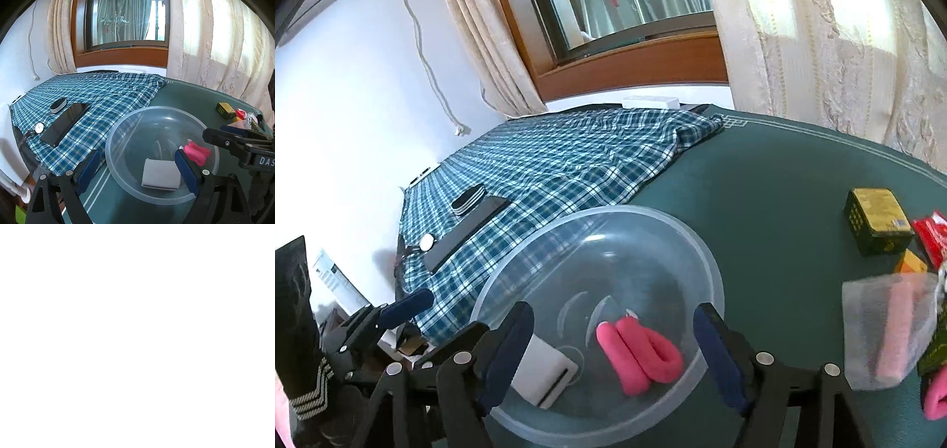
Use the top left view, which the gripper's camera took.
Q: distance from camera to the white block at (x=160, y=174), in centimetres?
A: About 14.4 cm.
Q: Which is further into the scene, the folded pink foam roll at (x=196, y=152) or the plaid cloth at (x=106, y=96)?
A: The plaid cloth.
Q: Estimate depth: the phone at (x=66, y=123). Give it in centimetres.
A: About 21.3 cm.
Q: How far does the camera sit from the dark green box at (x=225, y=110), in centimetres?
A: About 27.4 cm.
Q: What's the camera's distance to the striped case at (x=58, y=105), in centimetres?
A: About 26.0 cm.
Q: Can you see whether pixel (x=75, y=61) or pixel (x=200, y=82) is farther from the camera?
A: Pixel (x=75, y=61).
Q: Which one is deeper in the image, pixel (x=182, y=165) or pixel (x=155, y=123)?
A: Pixel (x=155, y=123).
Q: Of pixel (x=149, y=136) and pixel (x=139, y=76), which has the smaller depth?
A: Pixel (x=149, y=136).
